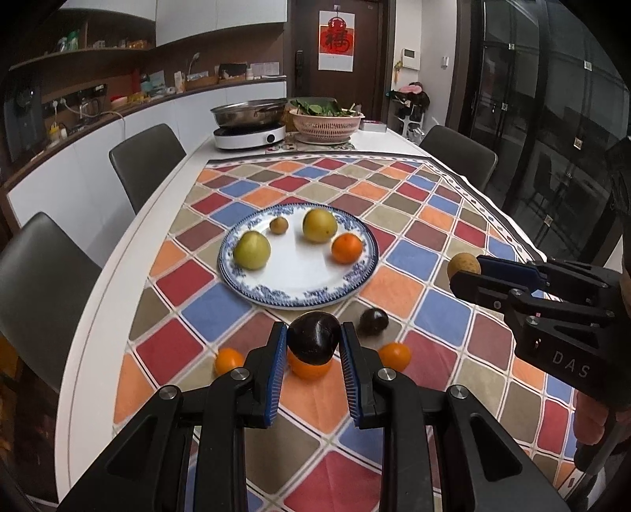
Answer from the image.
### Work out how far the pink basket is from the camera's viewpoint. Measure in mm. Roughly is fine.
653

### To pick up the orange at (347, 247), how wide is it across, in mm? Roughly is fine.
38

### What distance separates the orange at (347, 247) from the camera, in mm? Roughly is fine.
301

### Depth to the blue-rimmed plate, please. Measure in mm. Roughly is fine.
303

